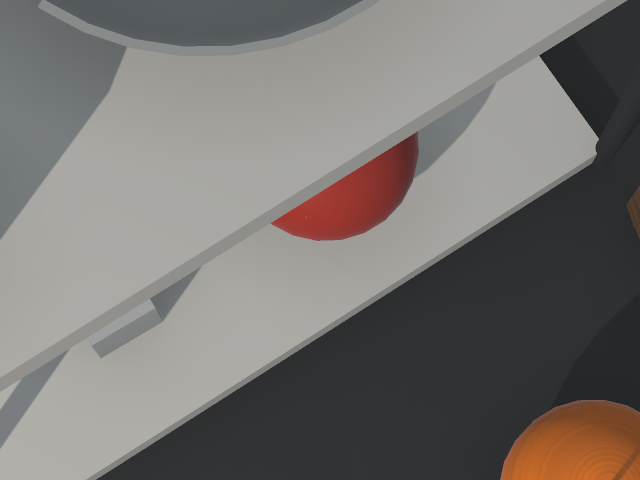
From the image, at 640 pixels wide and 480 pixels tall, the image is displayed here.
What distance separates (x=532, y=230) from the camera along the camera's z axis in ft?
2.532

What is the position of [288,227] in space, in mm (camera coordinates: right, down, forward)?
(-14, -5, 711)

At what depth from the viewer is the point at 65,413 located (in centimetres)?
73.6

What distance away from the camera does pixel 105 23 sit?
48.0 cm

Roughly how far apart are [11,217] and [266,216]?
0.256ft

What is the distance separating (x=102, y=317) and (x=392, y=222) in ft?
0.927

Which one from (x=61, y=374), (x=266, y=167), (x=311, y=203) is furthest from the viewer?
(x=61, y=374)

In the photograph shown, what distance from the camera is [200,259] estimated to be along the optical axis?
50.2 cm

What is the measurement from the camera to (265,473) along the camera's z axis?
0.745 meters

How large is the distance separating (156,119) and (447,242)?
275 mm

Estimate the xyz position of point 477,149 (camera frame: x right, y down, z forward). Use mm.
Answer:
(74, -43, 765)

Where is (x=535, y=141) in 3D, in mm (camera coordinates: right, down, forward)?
(102, -46, 766)

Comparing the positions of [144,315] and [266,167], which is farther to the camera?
[144,315]

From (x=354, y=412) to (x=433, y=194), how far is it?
10.8 cm

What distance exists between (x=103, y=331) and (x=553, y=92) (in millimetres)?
241

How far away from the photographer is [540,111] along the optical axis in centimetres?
76.9

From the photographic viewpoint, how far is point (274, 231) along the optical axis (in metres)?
0.756

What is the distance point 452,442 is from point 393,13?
28.9 centimetres

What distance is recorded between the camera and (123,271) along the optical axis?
19.42 inches

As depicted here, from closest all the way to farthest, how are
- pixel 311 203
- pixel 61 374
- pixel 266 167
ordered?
pixel 266 167, pixel 311 203, pixel 61 374

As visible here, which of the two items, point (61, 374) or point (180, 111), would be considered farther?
point (61, 374)

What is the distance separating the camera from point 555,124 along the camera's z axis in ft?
2.518
